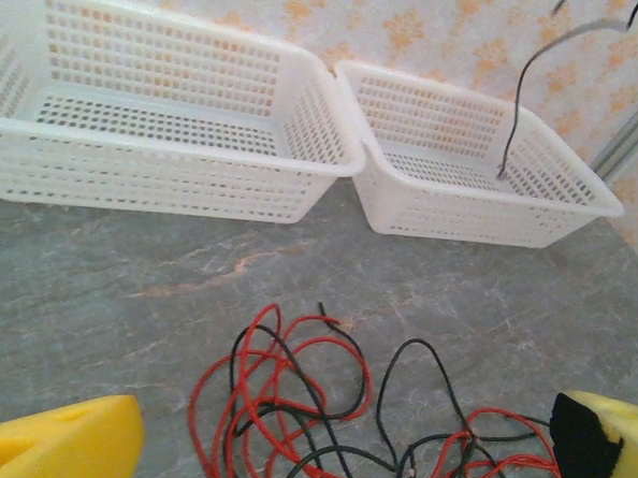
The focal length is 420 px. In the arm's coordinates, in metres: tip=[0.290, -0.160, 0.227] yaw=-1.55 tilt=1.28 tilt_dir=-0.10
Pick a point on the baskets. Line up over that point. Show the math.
Baskets: pixel (161, 188)
Where the gripper would land: below the image
Error right in the image ≈ -0.105 m
Error up in the image ≈ 0.256 m
Image right, in the arm's axes = (cos(yaw), sin(yaw)) = (cos(-1.55), sin(-1.55)) = (0.021, -1.000)
Image up, in the arm's axes = (-sin(yaw), cos(yaw)) = (1.000, 0.021)
Move = error right * image right + error up * image up = -0.105 * (0.021, -1.000) + 0.256 * (1.000, 0.021) = (0.254, 0.110) m
Target = tip + move = (0.290, -0.160) + (0.254, 0.110) = (0.544, -0.050) m
Length of the move = sqrt(0.254^2 + 0.110^2) = 0.277 m
Lined up already (within 0.02 m)? 0.277 >= 0.02, so no
